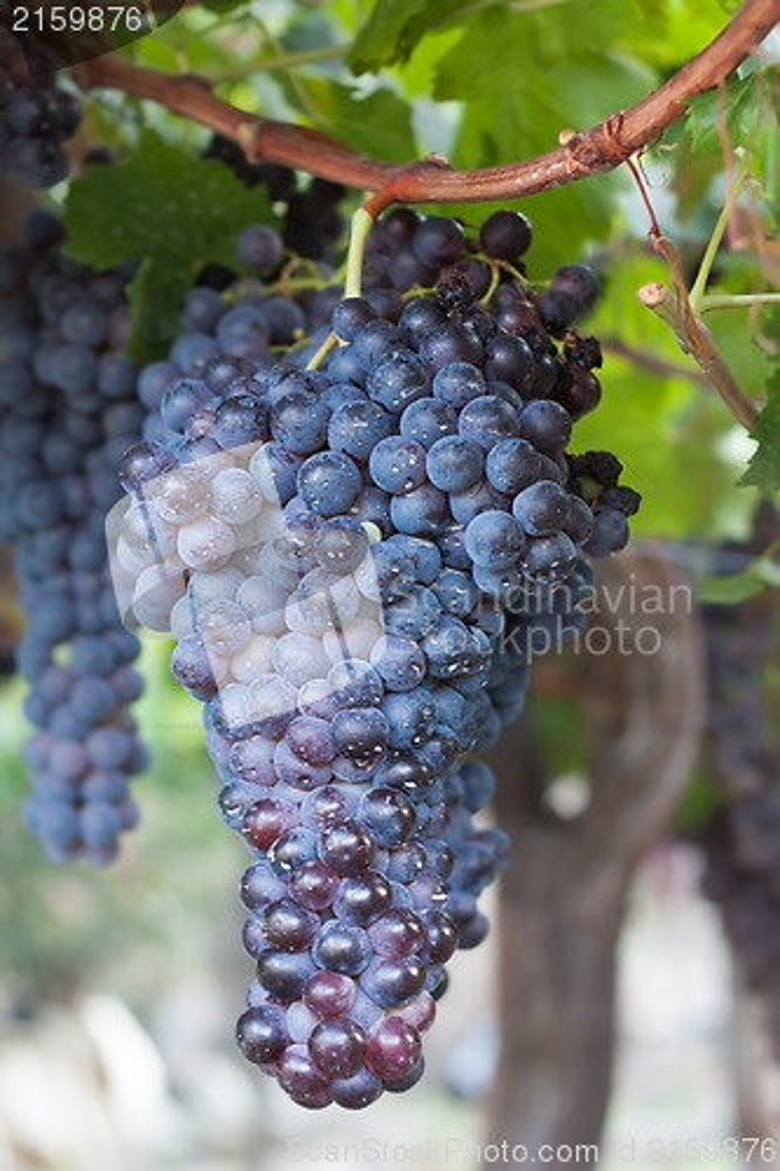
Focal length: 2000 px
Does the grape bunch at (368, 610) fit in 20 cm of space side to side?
yep
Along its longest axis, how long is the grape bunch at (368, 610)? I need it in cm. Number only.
22.9
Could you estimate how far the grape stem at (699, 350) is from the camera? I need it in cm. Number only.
55.8
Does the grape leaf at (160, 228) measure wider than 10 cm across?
nope
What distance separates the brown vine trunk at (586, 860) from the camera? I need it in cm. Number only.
112.0
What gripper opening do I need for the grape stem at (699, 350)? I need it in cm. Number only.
0.8
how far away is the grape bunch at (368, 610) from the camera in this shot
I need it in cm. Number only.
51.7
